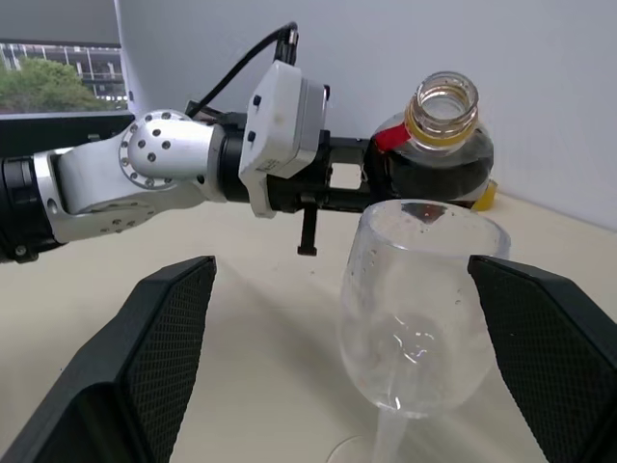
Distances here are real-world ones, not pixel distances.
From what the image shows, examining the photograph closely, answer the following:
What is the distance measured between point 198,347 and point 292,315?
277 mm

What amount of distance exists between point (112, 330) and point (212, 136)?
7.63 inches

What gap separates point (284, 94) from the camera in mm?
183

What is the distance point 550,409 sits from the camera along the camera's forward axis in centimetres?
7.0

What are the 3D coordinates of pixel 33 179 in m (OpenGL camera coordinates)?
(-0.170, 0.032, -0.235)

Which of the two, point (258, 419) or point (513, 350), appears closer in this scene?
point (513, 350)

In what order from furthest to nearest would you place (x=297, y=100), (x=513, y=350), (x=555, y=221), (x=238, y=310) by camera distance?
(x=555, y=221) → (x=238, y=310) → (x=297, y=100) → (x=513, y=350)

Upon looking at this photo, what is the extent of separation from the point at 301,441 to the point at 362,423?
4.4 centimetres

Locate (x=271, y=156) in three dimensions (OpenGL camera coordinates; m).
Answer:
(-0.016, 0.038, -0.193)

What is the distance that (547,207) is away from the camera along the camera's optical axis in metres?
0.645

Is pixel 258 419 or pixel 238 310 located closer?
pixel 258 419

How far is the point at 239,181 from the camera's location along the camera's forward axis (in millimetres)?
241

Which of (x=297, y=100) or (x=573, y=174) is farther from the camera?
(x=573, y=174)

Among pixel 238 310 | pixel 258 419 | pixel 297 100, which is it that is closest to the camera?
pixel 297 100

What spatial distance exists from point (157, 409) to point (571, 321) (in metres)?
0.075

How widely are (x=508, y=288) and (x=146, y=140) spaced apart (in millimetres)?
222

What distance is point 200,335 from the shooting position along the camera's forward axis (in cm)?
9.1

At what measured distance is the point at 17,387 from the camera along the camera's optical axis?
275mm

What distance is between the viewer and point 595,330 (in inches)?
2.52

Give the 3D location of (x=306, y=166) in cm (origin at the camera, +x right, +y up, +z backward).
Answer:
(0.2, 3.7, -21.9)

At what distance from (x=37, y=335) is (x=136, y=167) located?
197 mm

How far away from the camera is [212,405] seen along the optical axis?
0.873ft

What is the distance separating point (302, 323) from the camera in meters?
0.351
